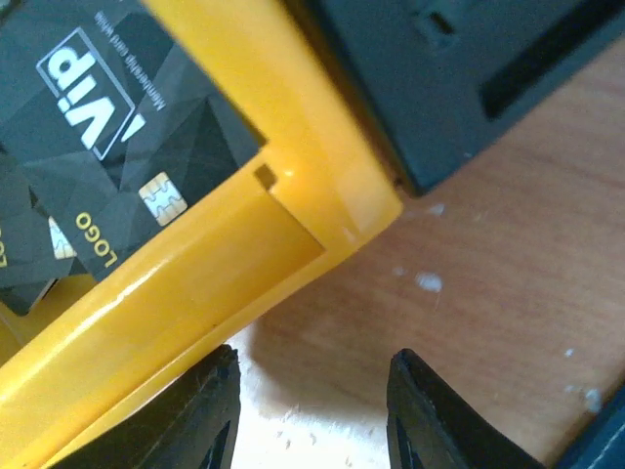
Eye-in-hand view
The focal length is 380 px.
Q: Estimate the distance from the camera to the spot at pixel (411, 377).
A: 7.6 cm
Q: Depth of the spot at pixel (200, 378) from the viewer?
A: 7.1 cm
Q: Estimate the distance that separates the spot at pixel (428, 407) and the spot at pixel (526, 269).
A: 4.8 cm
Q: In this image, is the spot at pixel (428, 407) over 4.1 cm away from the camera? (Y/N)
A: Y
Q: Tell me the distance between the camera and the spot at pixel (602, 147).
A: 8.9 cm
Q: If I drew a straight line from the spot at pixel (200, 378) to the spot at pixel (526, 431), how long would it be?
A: 8.3 cm
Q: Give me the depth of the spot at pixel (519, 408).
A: 9.6 cm
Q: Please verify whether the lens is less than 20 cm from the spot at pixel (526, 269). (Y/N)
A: Y
